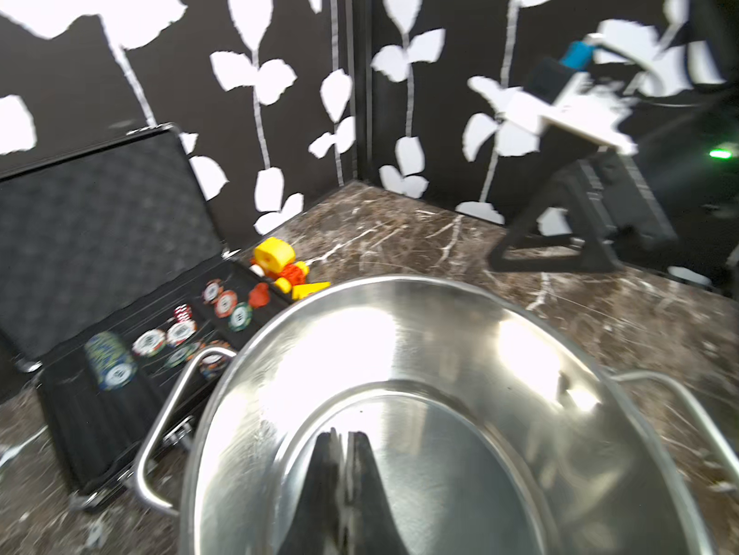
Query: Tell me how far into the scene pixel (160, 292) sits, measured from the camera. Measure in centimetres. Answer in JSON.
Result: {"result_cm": 45.0}
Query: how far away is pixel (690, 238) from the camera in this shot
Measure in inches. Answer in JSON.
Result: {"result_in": 22.1}
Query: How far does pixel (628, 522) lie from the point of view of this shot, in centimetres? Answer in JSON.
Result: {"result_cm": 19.2}
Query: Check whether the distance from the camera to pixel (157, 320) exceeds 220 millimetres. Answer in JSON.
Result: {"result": true}
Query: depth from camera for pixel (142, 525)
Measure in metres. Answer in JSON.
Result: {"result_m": 0.284}
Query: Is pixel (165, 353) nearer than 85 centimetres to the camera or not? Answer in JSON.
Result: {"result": true}
